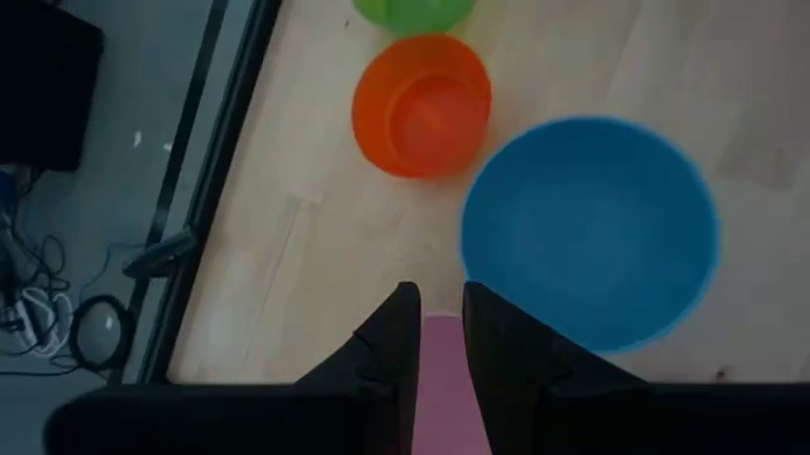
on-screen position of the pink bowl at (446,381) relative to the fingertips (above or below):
below
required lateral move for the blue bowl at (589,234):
right
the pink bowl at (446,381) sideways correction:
0.020 m right
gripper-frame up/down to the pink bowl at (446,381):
0.169 m down
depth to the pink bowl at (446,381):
0.328 m
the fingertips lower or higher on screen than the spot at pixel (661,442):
higher
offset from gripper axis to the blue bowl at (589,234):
0.122 m right, 0.049 m down
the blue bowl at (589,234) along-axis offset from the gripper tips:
0.186 m
